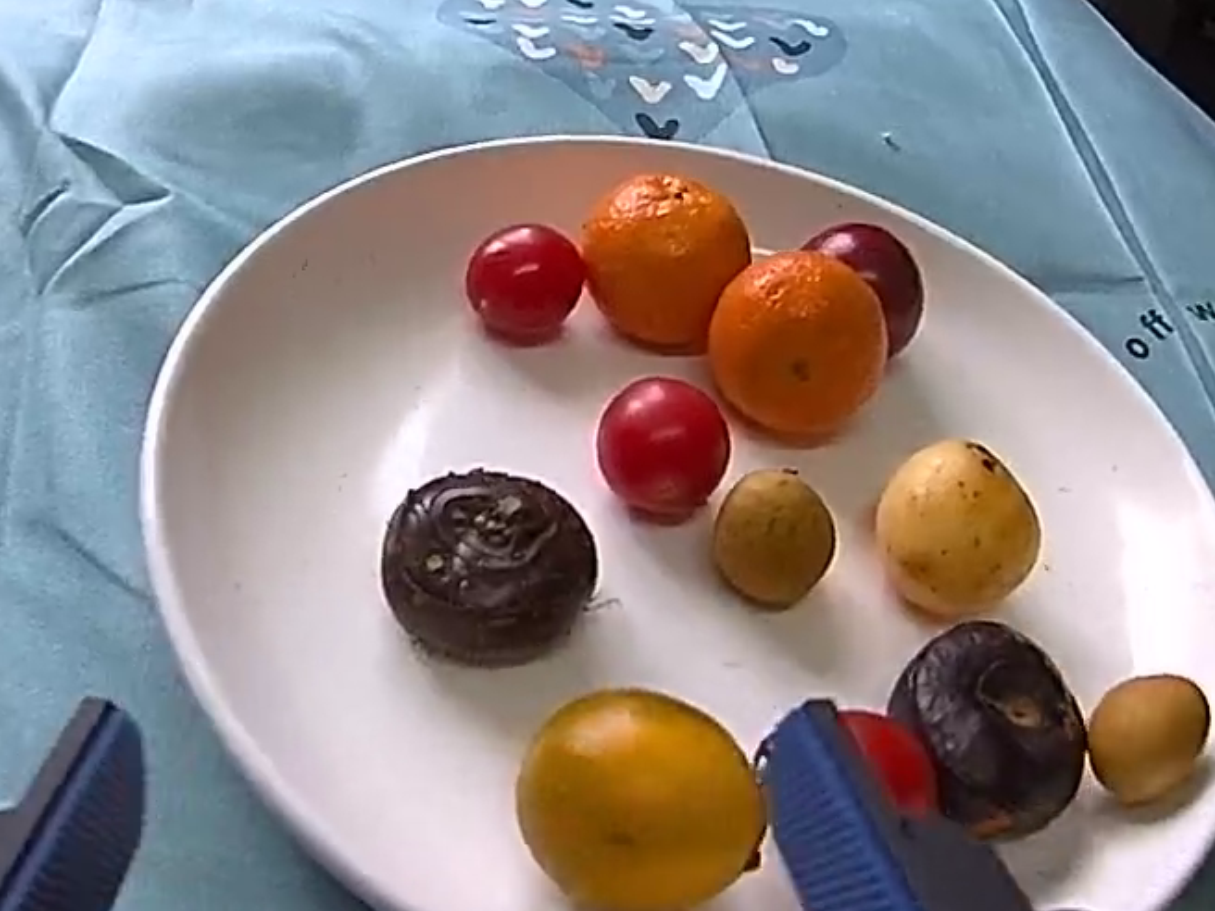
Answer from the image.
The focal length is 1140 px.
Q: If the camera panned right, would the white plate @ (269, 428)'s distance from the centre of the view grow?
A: yes
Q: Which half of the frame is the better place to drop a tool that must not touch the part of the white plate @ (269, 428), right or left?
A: right
